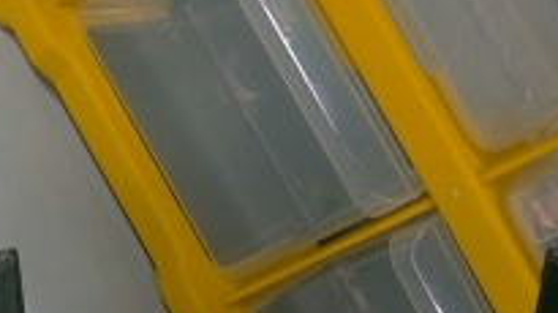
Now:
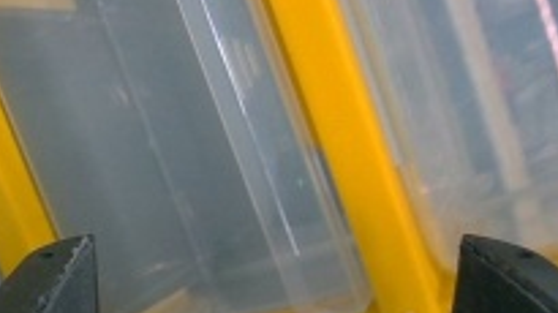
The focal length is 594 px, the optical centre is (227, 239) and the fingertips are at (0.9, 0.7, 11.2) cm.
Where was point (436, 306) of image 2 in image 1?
[476, 179]
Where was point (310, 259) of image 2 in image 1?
[365, 162]
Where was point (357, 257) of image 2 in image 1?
[403, 152]
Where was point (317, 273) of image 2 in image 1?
[372, 173]
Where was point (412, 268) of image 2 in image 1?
[449, 152]
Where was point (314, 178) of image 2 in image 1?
[356, 95]
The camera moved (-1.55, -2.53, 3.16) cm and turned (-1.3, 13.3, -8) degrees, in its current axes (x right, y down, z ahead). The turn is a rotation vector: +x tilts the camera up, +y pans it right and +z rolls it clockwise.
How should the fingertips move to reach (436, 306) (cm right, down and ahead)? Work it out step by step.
Match in image 1: (476, 179)
Lens distortion: small
With the camera's turn undone = (476, 179) rotated by (1.3, -13.3, 8) degrees = (333, 194)
Parallax in y = 194 − 306 = -112 px
Pixels from centre = 194 − 239 = -45 px
Depth = (focal length × move down − pixels from centre × move ahead) ÷ parallax = (594 × (-2.53) − (-45) × 3.16) ÷ (-112) = (-1502.82 − (-142.2)) ÷ (-112) = -1360.62 ÷ (-112) = 12.1 cm
Right of the camera = (x − centre x) × depth ÷ focal length = (436 − 227) × 12.1 ÷ 594 = 4.3 cm
Down from the camera = (y − centre y) × depth ÷ focal length = (306 − 239) × 12.1 ÷ 594 = 1.4 cm
Offset = (right, down, depth) − fingertips = (4.3, 1.4, 12.1) − (0.9, 0.7, 11.2) = (3.4, 0.7, 0.9) cm
Is that point where the fingertips would close? maybe
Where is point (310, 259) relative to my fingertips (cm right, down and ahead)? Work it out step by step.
Match in image 1: (365, 162)
Lens distortion: small
With the camera's turn undone = (365, 162) rotated by (1.3, -13.3, 8) degrees = (235, 161)
Parallax in y = 161 − 259 = -98 px
Pixels from centre = 161 − 239 = -78 px
Depth = (focal length × move down − pixels from centre × move ahead) ÷ parallax = (594 × (-2.53) − (-78) × 3.16) ÷ (-98) = (-1502.82 − (-246.48)) ÷ (-98) = -1256.34 ÷ (-98) = 12.8 cm
Right of the camera = (x − centre x) × depth ÷ focal length = (310 − 227) × 12.8 ÷ 594 = 1.8 cm
Down from the camera = (y − centre y) × depth ÷ focal length = (259 − 239) × 12.8 ÷ 594 = 0.4 cm
Offset = (right, down, depth) − fingertips = (1.8, 0.4, 12.8) − (0.9, 0.7, 11.2) = (0.9, -0.3, 1.6) cm
Is that point where the fingertips would close? no
